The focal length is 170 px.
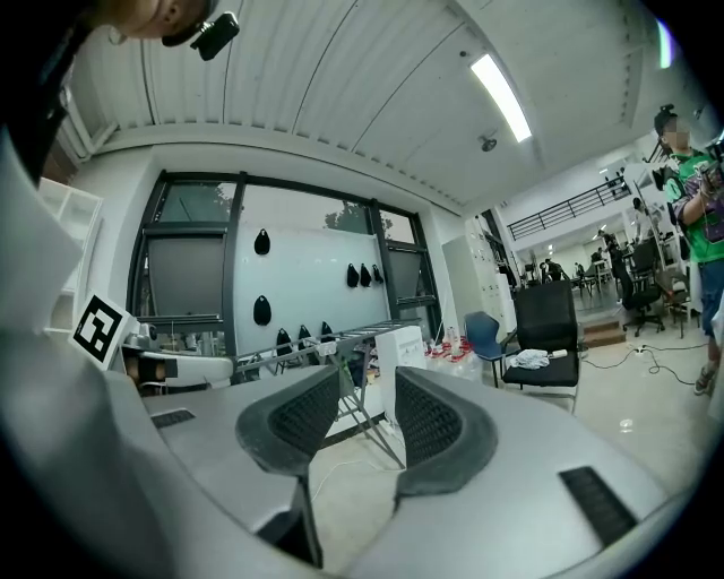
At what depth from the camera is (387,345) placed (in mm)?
1324

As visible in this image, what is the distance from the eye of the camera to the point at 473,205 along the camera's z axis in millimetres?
3050

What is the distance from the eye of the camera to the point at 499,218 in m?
5.99

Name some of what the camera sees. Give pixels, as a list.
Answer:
- rack [339, 345]

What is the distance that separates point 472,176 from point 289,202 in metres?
2.88

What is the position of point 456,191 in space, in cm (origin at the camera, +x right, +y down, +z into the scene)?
(174.1, -168.5, 274.5)

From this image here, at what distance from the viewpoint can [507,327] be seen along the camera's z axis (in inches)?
88.79

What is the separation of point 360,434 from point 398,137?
3037 mm

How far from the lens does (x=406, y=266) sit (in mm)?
2469

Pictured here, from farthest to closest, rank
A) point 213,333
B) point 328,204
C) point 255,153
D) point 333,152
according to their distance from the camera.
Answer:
point 328,204 > point 333,152 > point 255,153 > point 213,333

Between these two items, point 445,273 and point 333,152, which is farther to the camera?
point 445,273

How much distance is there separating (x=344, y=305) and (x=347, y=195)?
1476mm

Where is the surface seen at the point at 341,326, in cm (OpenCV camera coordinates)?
(-22.4, 45.5, 172.9)

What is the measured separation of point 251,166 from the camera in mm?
1410

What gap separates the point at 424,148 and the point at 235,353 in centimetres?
298.8

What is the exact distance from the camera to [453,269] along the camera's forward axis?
2.32 m

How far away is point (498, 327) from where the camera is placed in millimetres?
1624

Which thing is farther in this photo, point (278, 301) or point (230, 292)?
point (278, 301)
